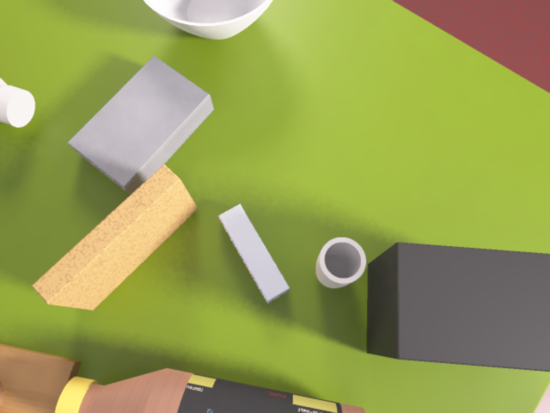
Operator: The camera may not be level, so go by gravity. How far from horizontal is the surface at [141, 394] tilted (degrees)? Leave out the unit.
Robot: 43
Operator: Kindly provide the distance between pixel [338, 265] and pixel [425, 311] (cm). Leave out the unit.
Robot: 9.2
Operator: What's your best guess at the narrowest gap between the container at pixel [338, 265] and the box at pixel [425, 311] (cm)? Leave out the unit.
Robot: 1.1
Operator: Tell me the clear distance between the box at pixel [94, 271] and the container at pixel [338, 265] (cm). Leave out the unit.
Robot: 10.2
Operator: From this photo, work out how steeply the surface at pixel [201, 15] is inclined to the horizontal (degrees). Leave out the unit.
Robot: 0
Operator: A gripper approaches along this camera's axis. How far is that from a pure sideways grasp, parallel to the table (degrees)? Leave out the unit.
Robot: 73
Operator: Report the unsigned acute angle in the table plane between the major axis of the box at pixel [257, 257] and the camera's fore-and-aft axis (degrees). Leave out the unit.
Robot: 31
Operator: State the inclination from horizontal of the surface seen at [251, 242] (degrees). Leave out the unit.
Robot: 0
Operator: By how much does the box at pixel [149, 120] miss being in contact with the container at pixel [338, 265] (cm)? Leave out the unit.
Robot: 14.7
